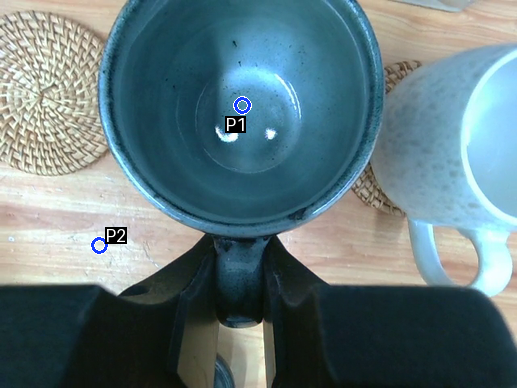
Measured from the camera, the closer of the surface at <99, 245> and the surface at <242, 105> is the surface at <242, 105>.
